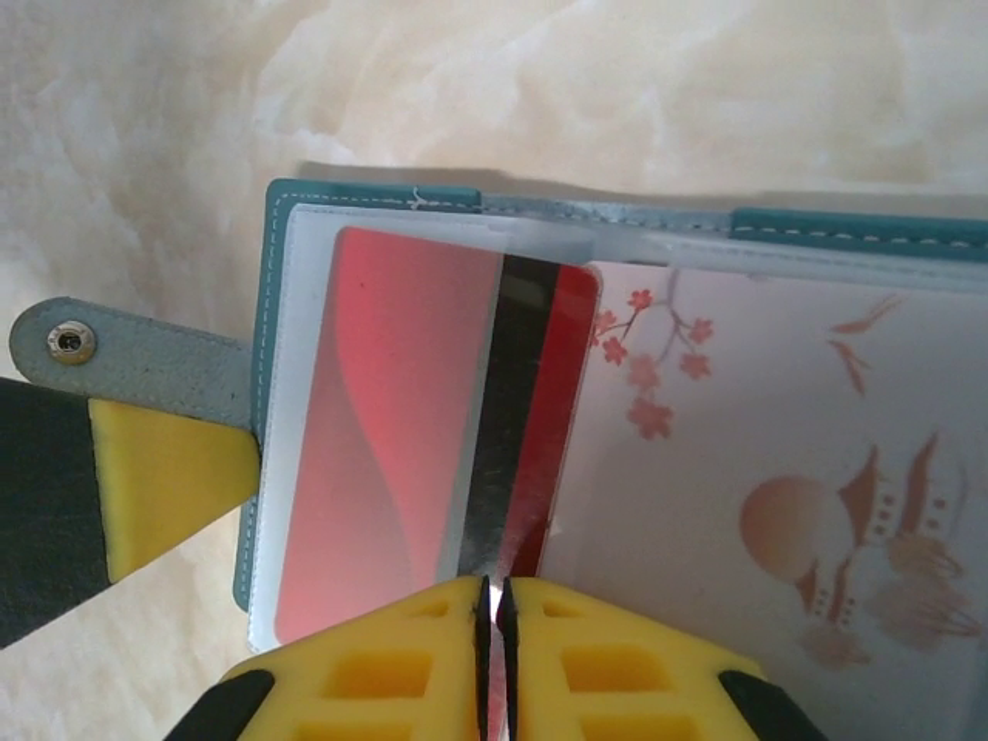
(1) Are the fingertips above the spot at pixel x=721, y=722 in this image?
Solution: yes
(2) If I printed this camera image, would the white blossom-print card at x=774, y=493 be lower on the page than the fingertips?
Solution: no
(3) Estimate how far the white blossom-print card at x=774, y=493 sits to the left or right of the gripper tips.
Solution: 0.033 m right
